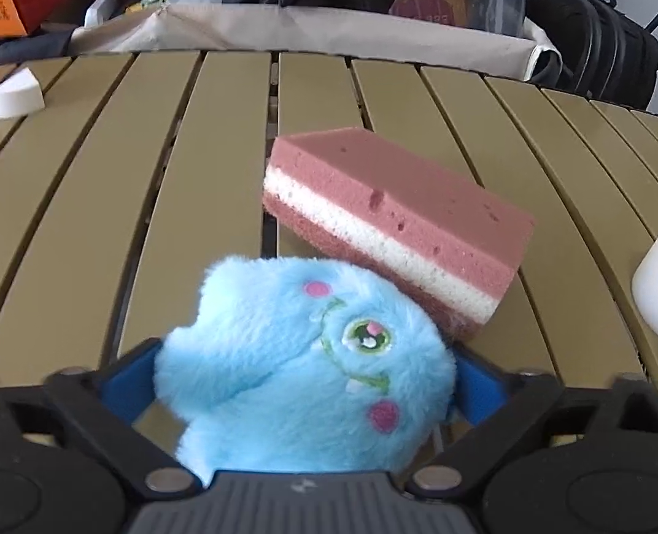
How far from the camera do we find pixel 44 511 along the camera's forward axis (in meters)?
0.047

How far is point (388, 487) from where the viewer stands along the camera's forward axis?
0.199ft

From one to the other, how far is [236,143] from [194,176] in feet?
0.126

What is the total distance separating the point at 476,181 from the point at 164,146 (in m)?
0.184

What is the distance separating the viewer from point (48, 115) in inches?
10.23

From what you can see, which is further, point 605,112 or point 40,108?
point 605,112

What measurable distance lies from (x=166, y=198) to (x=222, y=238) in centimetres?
4.1

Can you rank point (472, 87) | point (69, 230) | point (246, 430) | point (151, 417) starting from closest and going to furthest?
point (246, 430), point (151, 417), point (69, 230), point (472, 87)

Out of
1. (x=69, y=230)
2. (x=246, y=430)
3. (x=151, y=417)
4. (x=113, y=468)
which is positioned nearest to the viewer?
(x=113, y=468)

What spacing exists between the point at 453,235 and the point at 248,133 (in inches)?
6.56

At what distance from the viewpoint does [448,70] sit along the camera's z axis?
35.7 centimetres

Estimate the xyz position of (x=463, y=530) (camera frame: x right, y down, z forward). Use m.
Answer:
(0.018, 0.035, 0.051)

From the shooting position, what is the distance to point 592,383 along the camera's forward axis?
0.563 ft

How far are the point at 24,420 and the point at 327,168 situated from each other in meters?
0.118

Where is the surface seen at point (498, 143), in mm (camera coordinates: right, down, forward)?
(115, -81, 287)

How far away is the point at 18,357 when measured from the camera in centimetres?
14.7

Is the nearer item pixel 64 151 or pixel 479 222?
pixel 479 222

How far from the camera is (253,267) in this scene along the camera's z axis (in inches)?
5.40

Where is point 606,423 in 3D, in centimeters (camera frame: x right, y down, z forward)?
(5.3, 3.1, 7.2)

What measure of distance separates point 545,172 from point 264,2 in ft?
0.892

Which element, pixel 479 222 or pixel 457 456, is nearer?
pixel 457 456

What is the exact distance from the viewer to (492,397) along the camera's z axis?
10.6 cm

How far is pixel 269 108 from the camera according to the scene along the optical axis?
28.6 centimetres
